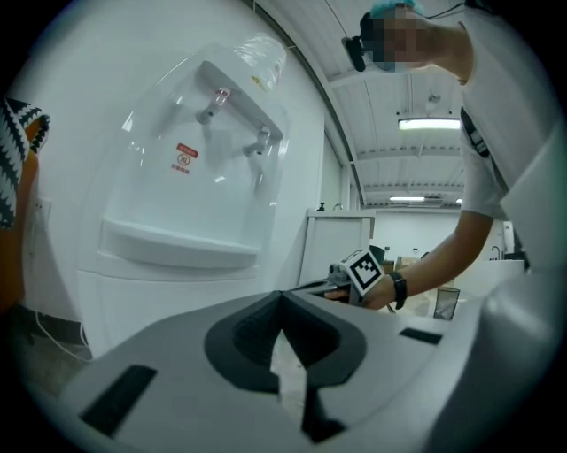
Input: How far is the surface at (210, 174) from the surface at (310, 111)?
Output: Approximately 157.9 cm.
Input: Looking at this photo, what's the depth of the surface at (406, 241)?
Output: Approximately 374.8 cm.
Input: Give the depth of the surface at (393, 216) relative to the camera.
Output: Approximately 415.3 cm.
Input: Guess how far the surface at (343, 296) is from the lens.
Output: Approximately 21.6 cm.
